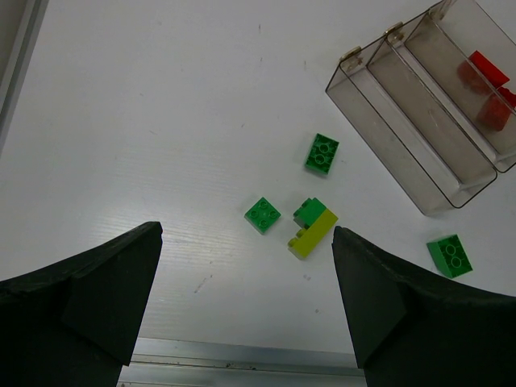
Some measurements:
Q: To drag a cursor across this photo from the green lego at pixel (447, 251) to the yellow-green lego at pixel (301, 245), which way would you move the mouse, left or right?
A: left
Q: In a left-right flipped copy of this picture, which side would the green lego at pixel (447, 251) be on relative to the yellow-green lego at pixel (301, 245), right or left?
A: left
